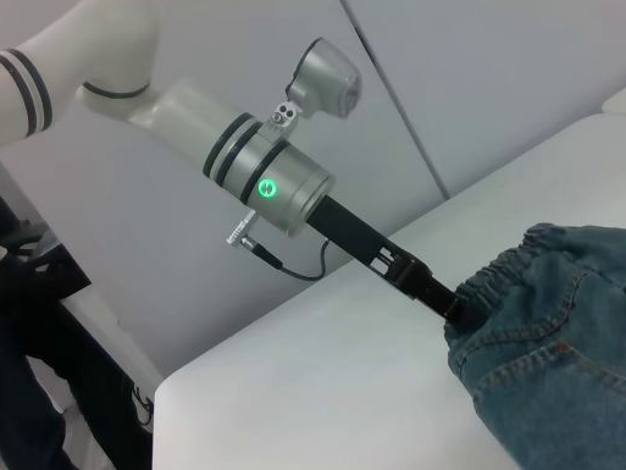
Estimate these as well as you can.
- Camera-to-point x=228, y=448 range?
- ~664 millimeters.
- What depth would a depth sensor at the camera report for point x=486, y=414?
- ~496 millimeters.
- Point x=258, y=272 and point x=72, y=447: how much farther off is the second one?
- ~1977 millimeters.
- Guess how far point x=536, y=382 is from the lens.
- ~487 millimeters.
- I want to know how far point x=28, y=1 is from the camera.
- ~762 millimeters.
